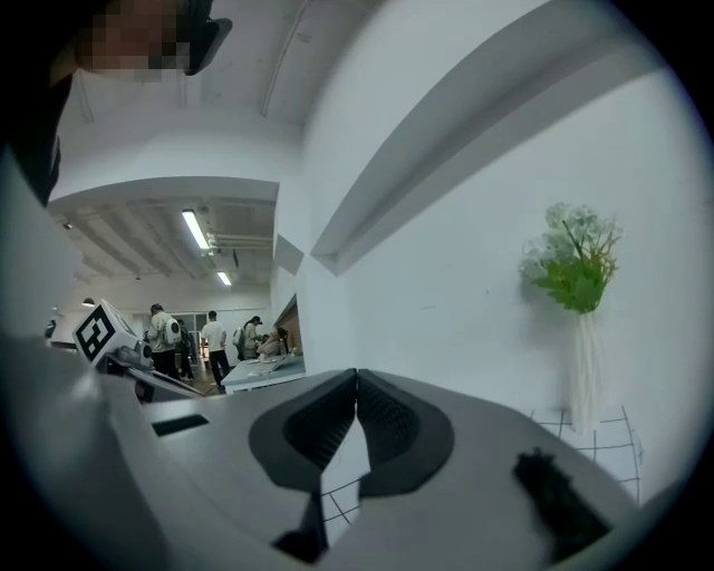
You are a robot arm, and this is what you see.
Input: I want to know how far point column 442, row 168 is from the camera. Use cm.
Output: The depth is 41.6 centimeters.
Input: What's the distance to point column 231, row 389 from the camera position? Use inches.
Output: About 37.0 inches.
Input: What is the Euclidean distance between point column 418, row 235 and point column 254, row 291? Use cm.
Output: Best guess: 702.3 centimeters.
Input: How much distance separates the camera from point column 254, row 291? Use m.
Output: 6.039 meters from the camera.
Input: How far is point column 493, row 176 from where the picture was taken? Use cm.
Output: Roughly 30.2 centimeters from the viewpoint.
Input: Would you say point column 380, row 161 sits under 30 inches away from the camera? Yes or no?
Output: yes
